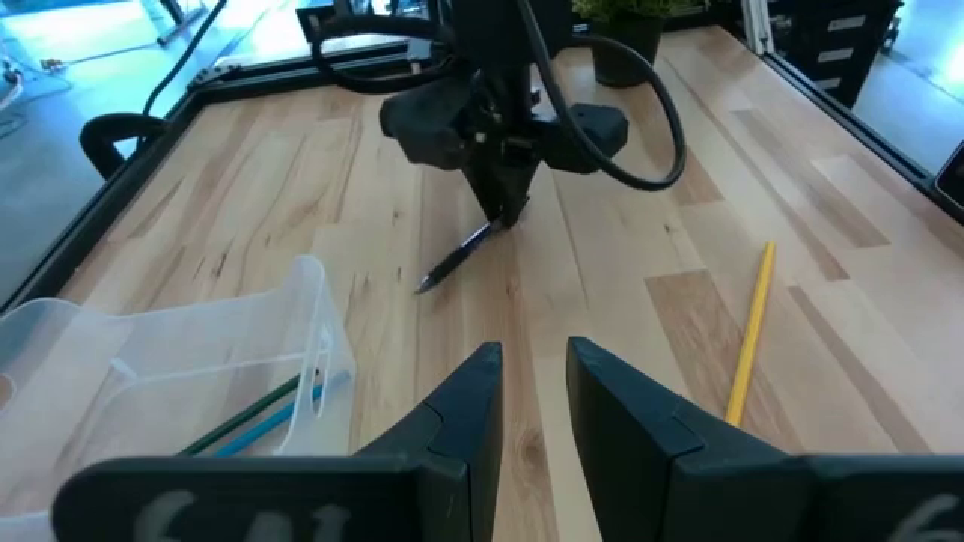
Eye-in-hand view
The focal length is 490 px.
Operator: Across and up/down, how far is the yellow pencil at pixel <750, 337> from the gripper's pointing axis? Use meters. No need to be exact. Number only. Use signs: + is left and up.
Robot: (-0.15, -0.08)
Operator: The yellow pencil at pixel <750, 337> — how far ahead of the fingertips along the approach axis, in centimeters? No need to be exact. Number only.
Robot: 17
